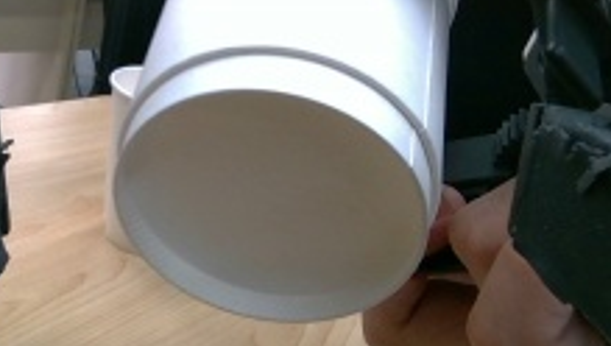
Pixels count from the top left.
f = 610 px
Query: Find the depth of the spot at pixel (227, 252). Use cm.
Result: 12.3
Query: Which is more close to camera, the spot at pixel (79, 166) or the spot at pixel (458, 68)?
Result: spot at pixel (79, 166)
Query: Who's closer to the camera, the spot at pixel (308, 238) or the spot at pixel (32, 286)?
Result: spot at pixel (308, 238)
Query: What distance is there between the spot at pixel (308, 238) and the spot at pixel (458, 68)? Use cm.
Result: 111.2
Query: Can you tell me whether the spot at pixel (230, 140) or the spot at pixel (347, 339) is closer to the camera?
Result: spot at pixel (230, 140)
